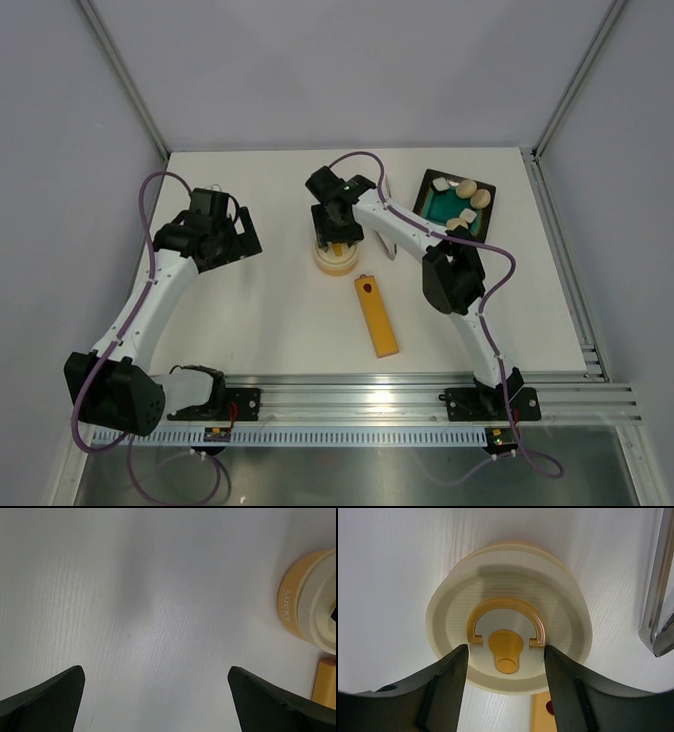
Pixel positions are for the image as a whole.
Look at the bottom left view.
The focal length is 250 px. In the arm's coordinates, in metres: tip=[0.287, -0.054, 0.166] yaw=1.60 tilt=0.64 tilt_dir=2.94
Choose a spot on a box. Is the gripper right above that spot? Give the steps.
Box: at (304, 600)
Where the gripper would land: (137, 626)
Offset right in the image: about 0.180 m
Offset up in the image: about 0.034 m
Image right, in the arm's axes = (cos(yaw), sin(yaw)) = (cos(1.60), sin(1.60)) = (-0.029, 1.000)
Image up, in the arm's axes = (-sin(yaw), cos(yaw)) = (-1.000, -0.029)
Move = offset right * image right + offset up * image up = 0.180 * (-0.029, 1.000) + 0.034 * (-1.000, -0.029) = (-0.039, 0.179) m
Target = tip + move = (0.287, -0.054) + (-0.039, 0.179) = (0.248, 0.125) m
Distance to move = sqrt((-0.039)^2 + 0.179^2) = 0.183 m
Lined up (within 0.02 m)? 0.183 >= 0.02, so no
